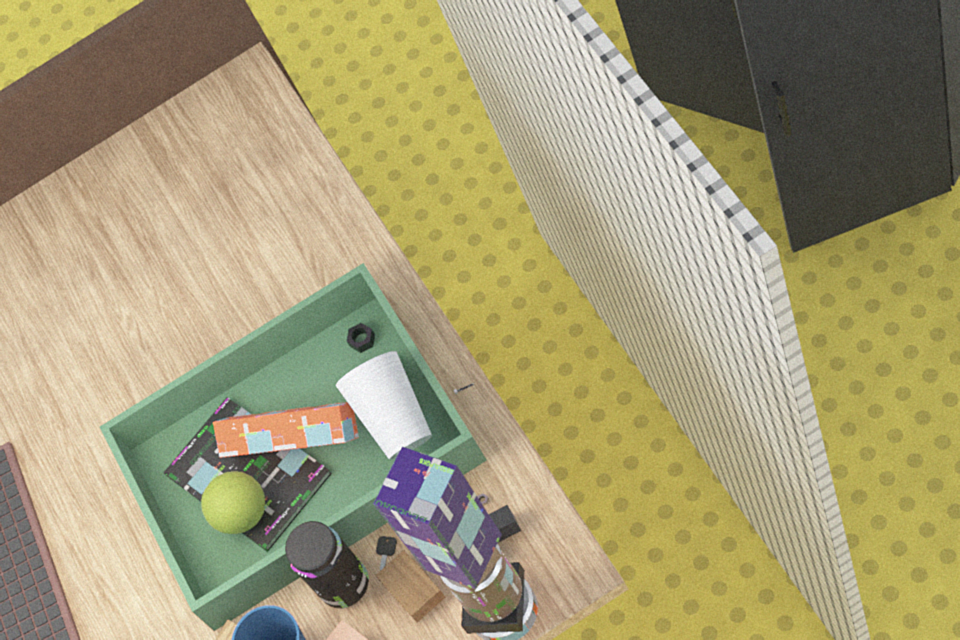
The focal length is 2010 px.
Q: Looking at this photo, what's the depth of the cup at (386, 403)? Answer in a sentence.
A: It's 2.45 meters away.
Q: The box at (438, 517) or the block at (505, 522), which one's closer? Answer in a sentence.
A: That's the box.
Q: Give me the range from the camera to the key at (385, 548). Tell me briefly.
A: Looks like 2.48 meters.
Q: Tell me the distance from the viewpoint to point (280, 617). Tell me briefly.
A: About 2.40 meters from the camera.
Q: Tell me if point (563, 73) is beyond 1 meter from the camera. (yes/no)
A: Yes
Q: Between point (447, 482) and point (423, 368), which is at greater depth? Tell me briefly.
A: Point (423, 368), by depth.
